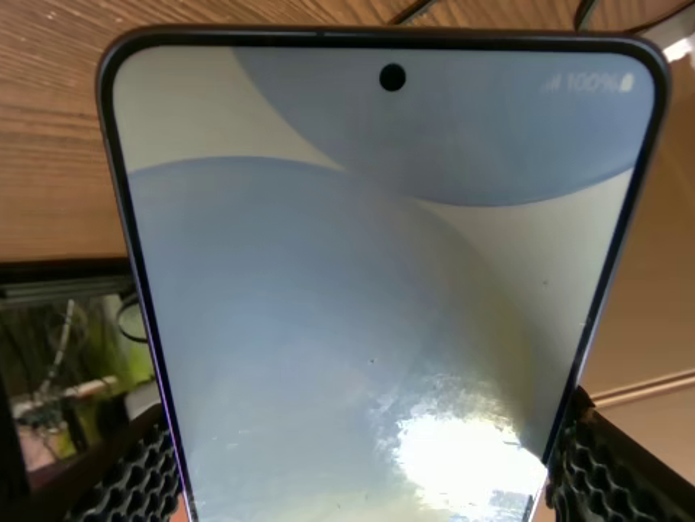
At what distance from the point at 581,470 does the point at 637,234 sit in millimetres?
897

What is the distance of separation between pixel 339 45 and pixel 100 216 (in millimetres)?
361

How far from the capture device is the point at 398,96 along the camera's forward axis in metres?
0.06

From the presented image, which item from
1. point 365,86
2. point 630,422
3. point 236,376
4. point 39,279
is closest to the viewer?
point 365,86

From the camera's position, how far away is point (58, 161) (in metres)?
0.27

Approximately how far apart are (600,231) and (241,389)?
0.06 metres

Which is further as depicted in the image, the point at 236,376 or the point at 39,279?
the point at 39,279

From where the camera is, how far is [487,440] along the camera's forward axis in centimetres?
9.0

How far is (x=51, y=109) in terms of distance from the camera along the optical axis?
0.23 meters

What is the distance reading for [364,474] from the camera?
93 millimetres

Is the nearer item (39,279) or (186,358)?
(186,358)

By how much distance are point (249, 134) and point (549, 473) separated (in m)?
0.08

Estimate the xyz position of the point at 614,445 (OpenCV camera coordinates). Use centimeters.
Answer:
(4.3, 3.0, 7.5)

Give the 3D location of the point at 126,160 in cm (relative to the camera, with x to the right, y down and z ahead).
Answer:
(-3.1, -1.4, 6.5)

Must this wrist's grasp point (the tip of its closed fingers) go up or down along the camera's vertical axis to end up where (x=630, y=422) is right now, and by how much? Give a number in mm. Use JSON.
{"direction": "down", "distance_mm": 260}

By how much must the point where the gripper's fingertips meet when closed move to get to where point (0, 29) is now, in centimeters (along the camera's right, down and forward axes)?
(-13.2, -12.3, 8.4)

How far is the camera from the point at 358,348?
0.08 metres

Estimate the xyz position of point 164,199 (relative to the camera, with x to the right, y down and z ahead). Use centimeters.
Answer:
(-2.6, -0.9, 6.7)

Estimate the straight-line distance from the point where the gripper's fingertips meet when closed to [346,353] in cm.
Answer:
2.4

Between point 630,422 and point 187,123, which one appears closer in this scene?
point 187,123

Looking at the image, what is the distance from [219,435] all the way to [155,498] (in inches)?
0.58

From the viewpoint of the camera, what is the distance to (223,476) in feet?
0.30

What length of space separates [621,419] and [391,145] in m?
0.99

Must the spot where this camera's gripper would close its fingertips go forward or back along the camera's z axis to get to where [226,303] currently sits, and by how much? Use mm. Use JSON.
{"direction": "back", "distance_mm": 21}

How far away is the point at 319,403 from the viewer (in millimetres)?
84

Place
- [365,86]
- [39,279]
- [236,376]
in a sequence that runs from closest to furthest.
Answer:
[365,86] < [236,376] < [39,279]

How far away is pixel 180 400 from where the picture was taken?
8.3 cm
